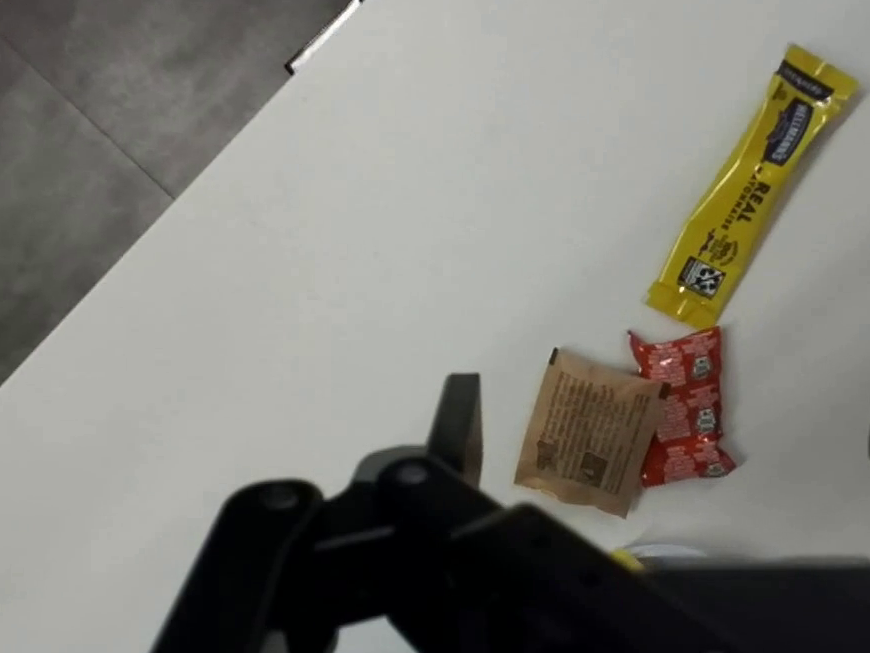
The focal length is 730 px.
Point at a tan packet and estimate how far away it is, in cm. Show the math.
Pixel: (599, 403)
Edges: (570, 503), (612, 368)
Apparent size = sqrt((612 - 570)^2 + (503 - 368)^2) = 141 px
Actual size: about 6.0 cm
Depth = focal length * actual size / apparent size = 730 * 6.0 / 141 = 31.1 cm
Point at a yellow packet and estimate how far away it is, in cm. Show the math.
Pixel: (812, 88)
Edges: (677, 318), (825, 62)
Apparent size = sqrt((825 - 677)^2 + (318 - 62)^2) = 296 px
Actual size: about 10.8 cm
Depth = focal length * actual size / apparent size = 730 * 10.8 / 296 = 26.6 cm
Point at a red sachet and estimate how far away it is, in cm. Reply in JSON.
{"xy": [679, 361], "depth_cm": 28.6}
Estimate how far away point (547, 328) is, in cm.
29.5
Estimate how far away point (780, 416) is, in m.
0.303
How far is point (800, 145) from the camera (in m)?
0.265
